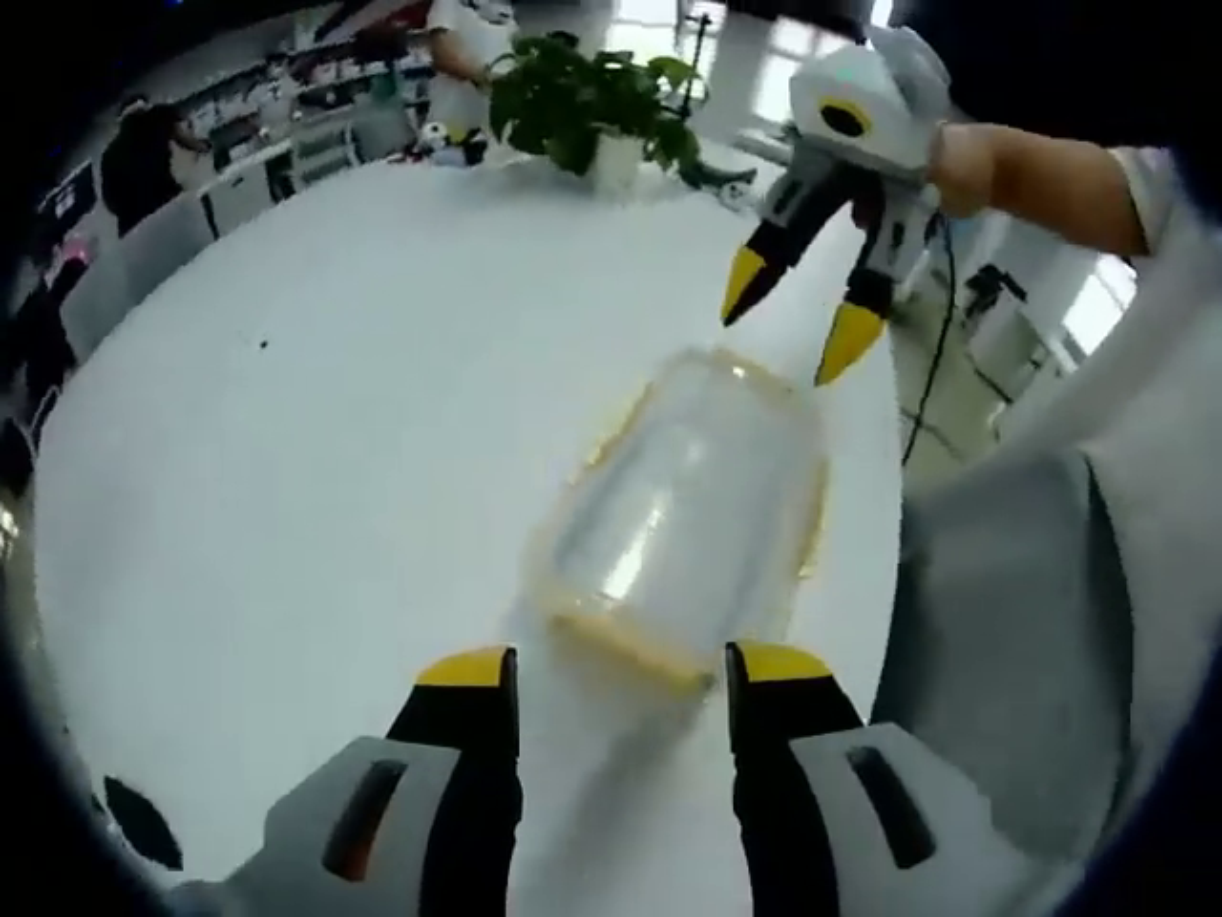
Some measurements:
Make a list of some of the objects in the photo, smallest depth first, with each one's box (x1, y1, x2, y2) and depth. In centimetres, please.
- clear plastic container: [527, 350, 825, 690], 24.6 cm
- panda figurine: [414, 122, 489, 166], 65.0 cm

